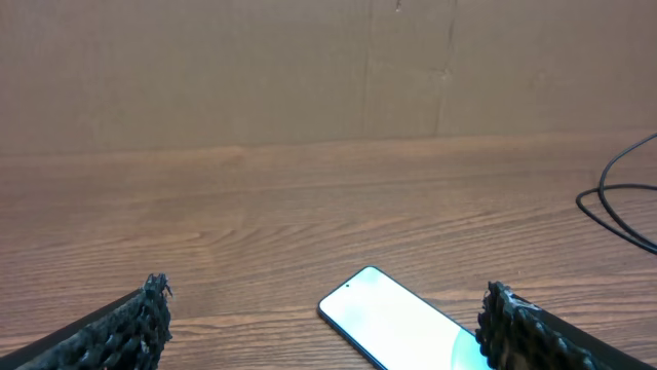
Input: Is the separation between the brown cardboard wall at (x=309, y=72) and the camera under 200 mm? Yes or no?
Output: no
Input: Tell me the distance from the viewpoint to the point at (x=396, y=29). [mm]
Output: Estimated at 553 mm.
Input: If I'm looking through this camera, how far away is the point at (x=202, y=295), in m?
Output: Maybe 0.310 m.
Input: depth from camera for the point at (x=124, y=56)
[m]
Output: Looks like 0.518 m.
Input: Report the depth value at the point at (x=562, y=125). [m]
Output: Its depth is about 0.683 m.
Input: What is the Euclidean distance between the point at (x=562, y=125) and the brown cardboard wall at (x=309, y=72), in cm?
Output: 53.2 cm or so.
